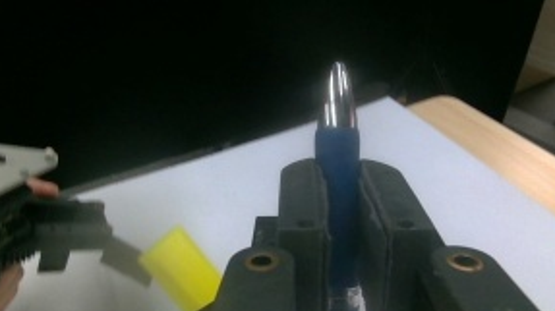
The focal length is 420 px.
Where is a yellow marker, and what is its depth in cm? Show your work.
Location: (175, 261)
Edge pixels: (164, 288), (204, 254)
Span in the image = √((204 - 164)² + (288 - 254)²) = 52 px
Physical span ≈ 2.3 cm
Depth = focal length × physical span / span in the image = 420 × 2.3 / 52 = 18.6 cm
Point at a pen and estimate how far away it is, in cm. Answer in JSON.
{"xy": [337, 134], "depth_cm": 9.5}
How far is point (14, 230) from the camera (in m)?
0.254
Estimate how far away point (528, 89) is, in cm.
192.5
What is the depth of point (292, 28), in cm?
88.0
